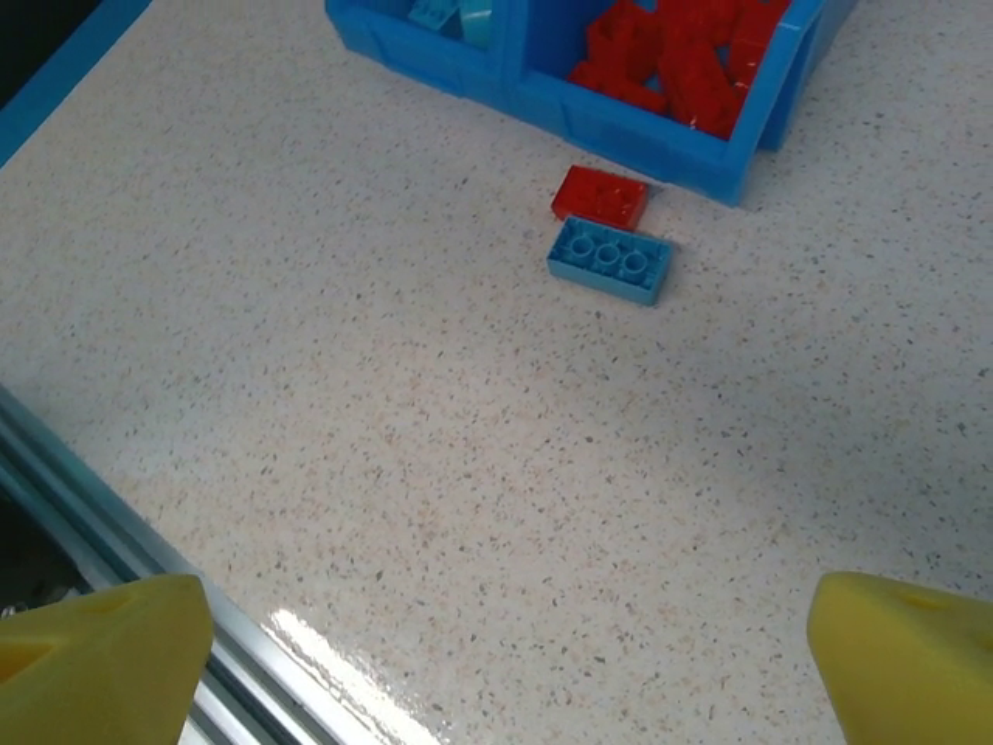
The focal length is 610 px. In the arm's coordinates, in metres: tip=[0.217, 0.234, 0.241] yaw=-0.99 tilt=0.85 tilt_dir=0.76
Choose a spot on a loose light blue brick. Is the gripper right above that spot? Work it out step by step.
Loose light blue brick: at (608, 258)
Going straight down, the gripper lands at: (601, 613)
Offset right in the image ≈ 0.019 m
Offset up in the image ≈ 0.193 m
Image right, in the arm's axes = (cos(yaw), sin(yaw)) = (cos(-0.99), sin(-0.99)) = (0.549, -0.836)
Image up, in the arm's axes = (-sin(yaw), cos(yaw)) = (0.836, 0.549)
Move = offset right × image right + offset up × image up = 0.019 × (0.549, -0.836) + 0.193 × (0.836, 0.549) = (0.172, 0.090) m
Goal = tip + move = (0.217, 0.234) + (0.172, 0.090) = (0.389, 0.324) m
Distance to move = √(0.172² + 0.090²) = 0.194 m
Lined up (within 0.02 m)? 0.194 ≥ 0.02, so no
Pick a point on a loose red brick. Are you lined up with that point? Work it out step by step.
Loose red brick: at (599, 194)
Going straight down, the gripper lands at: (601, 613)
Offset right in the image ≈ 0.017 m
Offset up in the image ≈ 0.230 m
Image right, in the arm's axes = (cos(yaw), sin(yaw)) = (cos(-0.99), sin(-0.99)) = (0.549, -0.836)
Image up, in the arm's axes = (-sin(yaw), cos(yaw)) = (0.836, 0.549)
Move = offset right × image right + offset up × image up = 0.017 × (0.549, -0.836) + 0.230 × (0.836, 0.549) = (0.202, 0.112) m
Goal = tip + move = (0.217, 0.234) + (0.202, 0.112) = (0.419, 0.346) m
Distance to move = √(0.202² + 0.112²) = 0.231 m
Lined up (within 0.02 m)? 0.231 ≥ 0.02, so no
